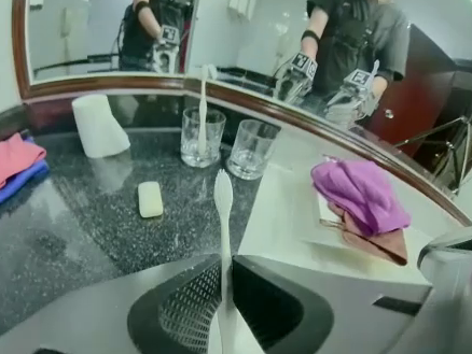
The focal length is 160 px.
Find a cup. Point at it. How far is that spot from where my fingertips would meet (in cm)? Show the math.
Where the fingertips would meet: at (237, 245), depth ≈ 11.0 cm
Cup: at (254, 141), depth ≈ 26.6 cm
Forward = object depth - fingertip depth = 26.6 - 11.0 = 15.6 cm
Right of the fingertips ≈ 4.0 cm
Down from the fingertips ≈ -10.4 cm
Distance = √(forward² + right² + down²) = √(15.6² + 4.0² + (-10.4)²) = 19.2 cm
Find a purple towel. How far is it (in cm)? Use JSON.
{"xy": [360, 187], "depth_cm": 20.5}
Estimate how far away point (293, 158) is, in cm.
34.5
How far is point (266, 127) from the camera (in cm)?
30.6
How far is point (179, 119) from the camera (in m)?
0.389
